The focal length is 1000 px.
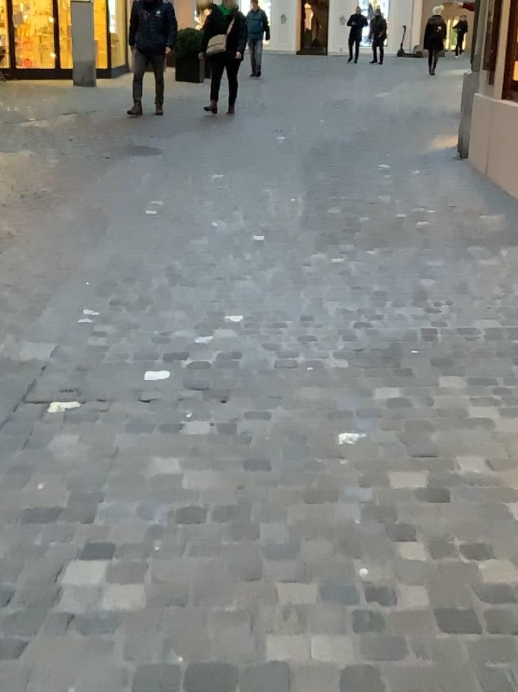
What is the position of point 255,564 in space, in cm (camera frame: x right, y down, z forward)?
(-1, 53, 244)

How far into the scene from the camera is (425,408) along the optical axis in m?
3.36

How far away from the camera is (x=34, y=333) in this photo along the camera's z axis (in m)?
4.17

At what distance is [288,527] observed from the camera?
2.62 metres

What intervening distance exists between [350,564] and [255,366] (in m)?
1.46

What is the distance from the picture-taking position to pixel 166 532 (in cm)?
261

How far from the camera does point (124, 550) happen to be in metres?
2.52

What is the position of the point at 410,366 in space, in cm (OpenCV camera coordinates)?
(57, 8, 375)

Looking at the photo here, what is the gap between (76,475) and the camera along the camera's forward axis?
2.94 m

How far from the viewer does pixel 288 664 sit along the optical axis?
81.1 inches

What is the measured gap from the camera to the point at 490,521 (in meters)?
2.60

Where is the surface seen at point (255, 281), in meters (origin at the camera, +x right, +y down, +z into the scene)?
(-0.02, -0.31, 4.88)

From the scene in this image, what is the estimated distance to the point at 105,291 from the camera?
4.74 metres
